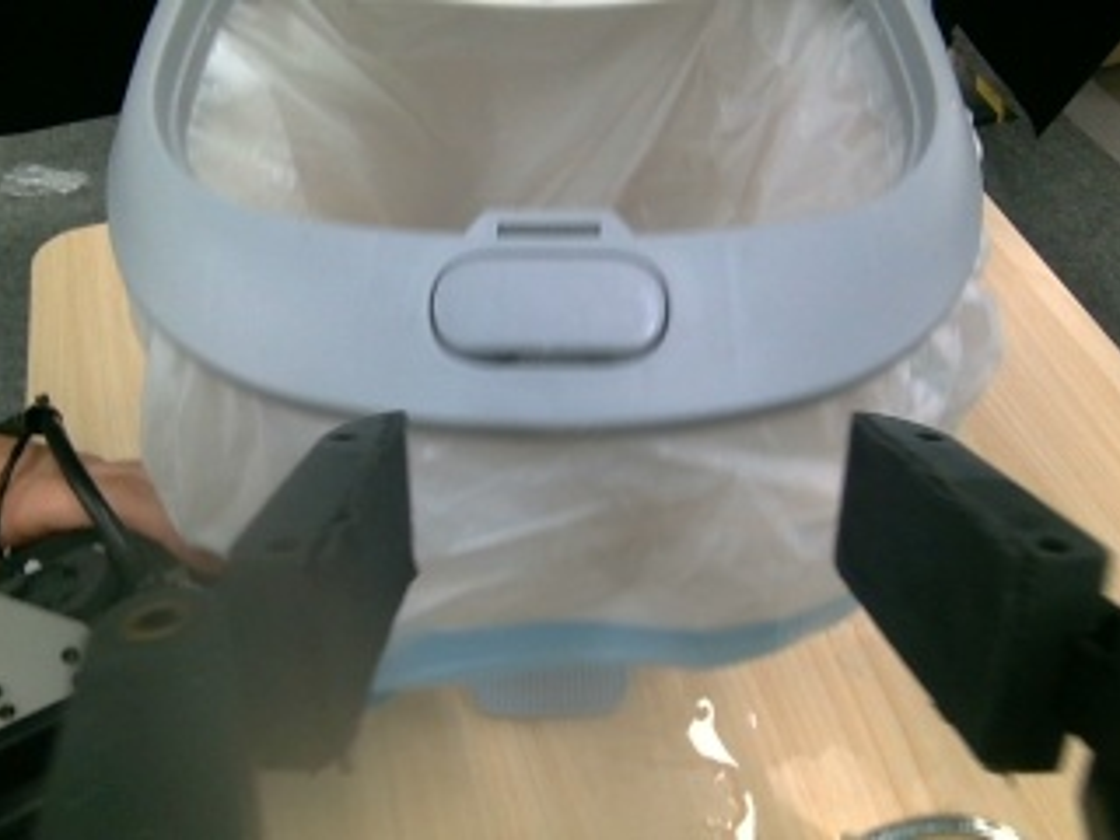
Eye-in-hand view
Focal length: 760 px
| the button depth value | 13.3 cm |
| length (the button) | 4.0 cm |
